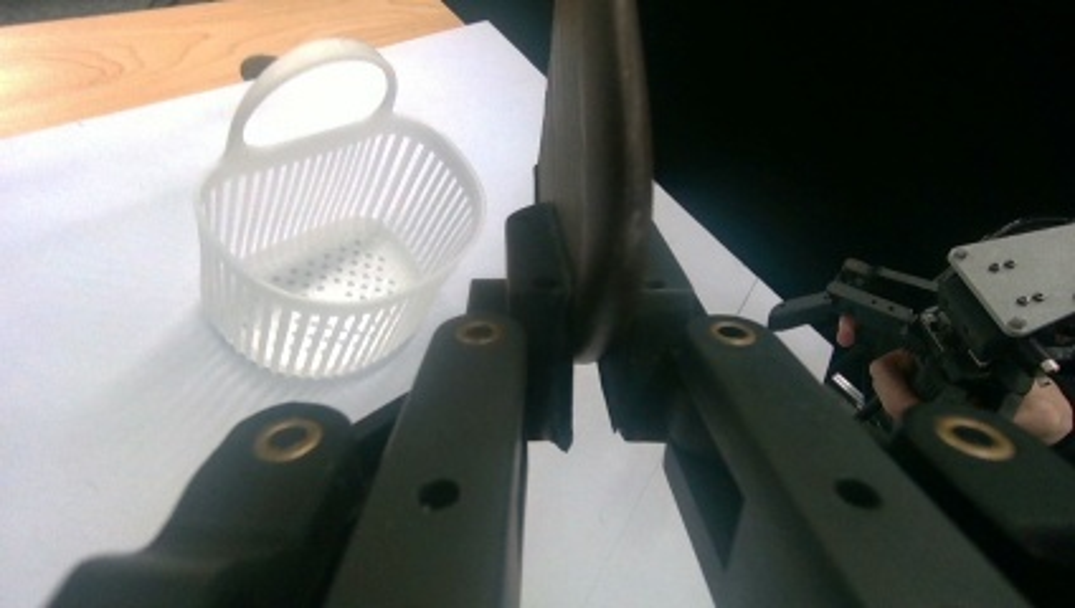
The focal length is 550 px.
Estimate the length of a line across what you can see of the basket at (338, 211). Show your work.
Real size ≈ 14.4 cm
Edge pixels: (241, 353), (392, 115)
Size in pixels = sqrt((392 - 241)^2 + (353 - 115)^2) = 282 px
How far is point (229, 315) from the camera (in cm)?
25.1
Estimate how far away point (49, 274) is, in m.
0.261
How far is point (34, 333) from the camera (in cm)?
24.6
